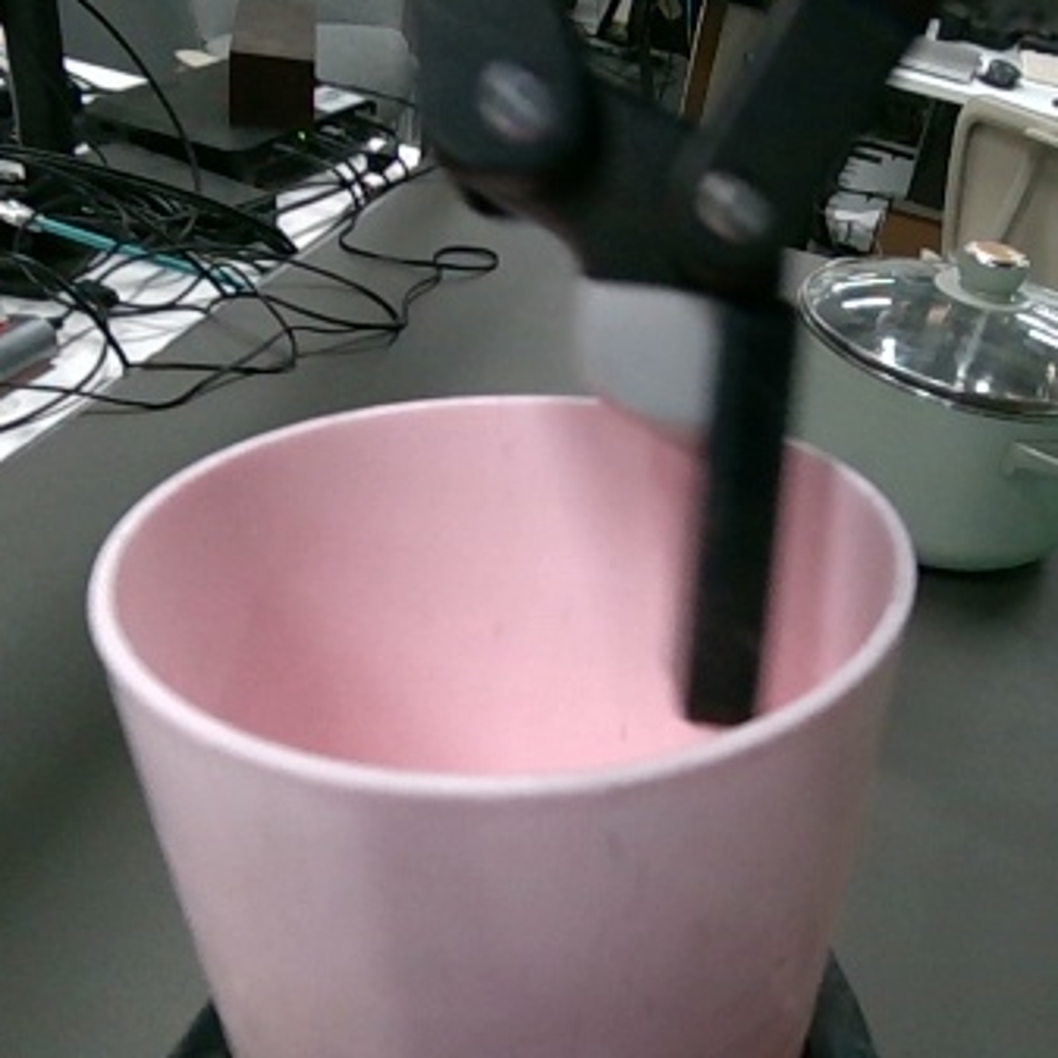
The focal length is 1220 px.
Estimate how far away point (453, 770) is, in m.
0.152
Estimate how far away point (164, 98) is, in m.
1.162
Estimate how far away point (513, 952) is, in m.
0.088
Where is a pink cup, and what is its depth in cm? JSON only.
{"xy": [516, 912], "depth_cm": 8.6}
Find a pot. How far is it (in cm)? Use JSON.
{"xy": [955, 378], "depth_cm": 75.4}
